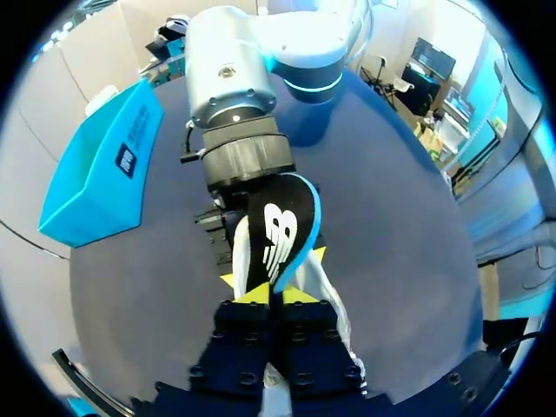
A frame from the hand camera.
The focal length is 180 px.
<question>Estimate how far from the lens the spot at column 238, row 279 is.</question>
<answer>approximately 0.141m</answer>
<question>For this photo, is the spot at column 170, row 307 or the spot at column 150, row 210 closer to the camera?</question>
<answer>the spot at column 170, row 307</answer>
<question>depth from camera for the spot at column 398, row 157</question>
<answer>approximately 0.310m</answer>
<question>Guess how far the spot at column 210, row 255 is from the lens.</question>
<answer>approximately 0.247m</answer>
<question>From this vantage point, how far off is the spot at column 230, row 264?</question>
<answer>approximately 0.181m</answer>
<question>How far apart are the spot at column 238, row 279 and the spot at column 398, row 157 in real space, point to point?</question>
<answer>approximately 0.372m</answer>
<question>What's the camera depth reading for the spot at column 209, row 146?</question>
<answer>approximately 0.146m</answer>
